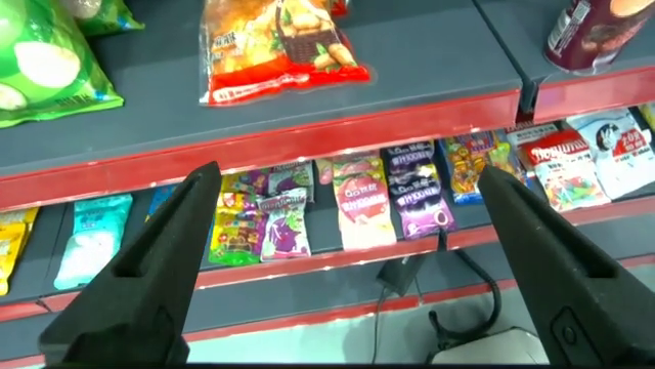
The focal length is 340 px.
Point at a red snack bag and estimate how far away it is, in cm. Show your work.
Location: (276, 46)
Edges: (204, 53), (351, 53)
Apparent size = 351 - 204 = 147 px
True size: about 15.8 cm
Depth = focal length * true size / apparent size = 340 * 15.8 / 147 = 36.5 cm
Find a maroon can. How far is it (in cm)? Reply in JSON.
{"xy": [597, 26], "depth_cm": 30.3}
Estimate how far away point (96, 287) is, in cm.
7.5
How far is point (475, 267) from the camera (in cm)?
104.6
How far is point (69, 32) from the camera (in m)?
0.354
